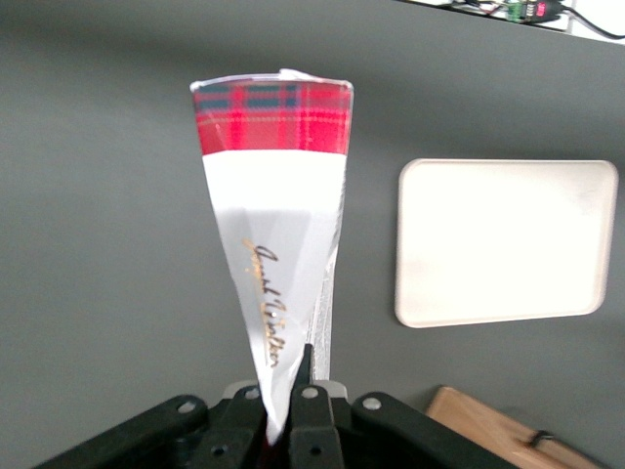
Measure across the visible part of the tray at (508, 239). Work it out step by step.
True size ≈ 26.5 cm
Edge pixels: (506, 160), (506, 320)
Apparent size = 320 - 160 = 160 px
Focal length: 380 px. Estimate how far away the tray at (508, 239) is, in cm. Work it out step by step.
Depth = focal length × true size / apparent size = 380 × 26.5 / 160 = 62.9 cm
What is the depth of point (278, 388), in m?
0.108
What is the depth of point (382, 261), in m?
0.586
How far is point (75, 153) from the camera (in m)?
0.492
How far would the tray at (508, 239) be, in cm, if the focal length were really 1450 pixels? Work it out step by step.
Depth = focal length × true size / apparent size = 1450 × 26.5 / 160 = 240.2 cm
